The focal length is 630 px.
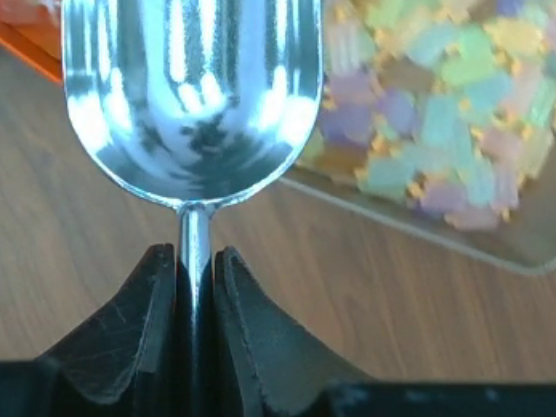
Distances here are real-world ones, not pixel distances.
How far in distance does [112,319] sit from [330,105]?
0.241 metres

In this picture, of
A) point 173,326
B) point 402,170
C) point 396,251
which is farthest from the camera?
point 396,251

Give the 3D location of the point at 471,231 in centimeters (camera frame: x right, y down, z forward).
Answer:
(11.0, 1.3, 37.9)

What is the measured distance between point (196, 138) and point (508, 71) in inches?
10.71

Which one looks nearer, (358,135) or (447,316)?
(358,135)

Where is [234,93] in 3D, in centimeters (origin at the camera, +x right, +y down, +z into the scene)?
(-0.9, -2.2, 12.3)

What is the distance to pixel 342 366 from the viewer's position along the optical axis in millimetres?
88

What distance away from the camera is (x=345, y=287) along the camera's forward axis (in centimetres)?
38.7

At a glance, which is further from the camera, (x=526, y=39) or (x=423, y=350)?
(x=423, y=350)

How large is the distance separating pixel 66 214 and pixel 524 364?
325mm

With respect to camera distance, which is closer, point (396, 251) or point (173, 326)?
point (173, 326)

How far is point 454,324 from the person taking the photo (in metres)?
0.422

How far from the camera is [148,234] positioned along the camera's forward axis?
13.24 inches

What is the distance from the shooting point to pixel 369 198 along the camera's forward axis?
0.347 meters

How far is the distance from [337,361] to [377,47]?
257mm

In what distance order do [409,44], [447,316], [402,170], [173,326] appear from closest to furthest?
[173,326], [409,44], [402,170], [447,316]

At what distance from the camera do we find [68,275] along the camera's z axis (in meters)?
0.332

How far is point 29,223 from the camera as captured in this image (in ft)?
1.033

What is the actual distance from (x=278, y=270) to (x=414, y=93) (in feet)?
0.403

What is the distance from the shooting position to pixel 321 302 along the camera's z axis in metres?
0.386

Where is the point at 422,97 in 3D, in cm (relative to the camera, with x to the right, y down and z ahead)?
(7.5, -5.9, 33.9)

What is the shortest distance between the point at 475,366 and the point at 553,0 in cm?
23.6

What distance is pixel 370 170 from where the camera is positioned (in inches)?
13.63
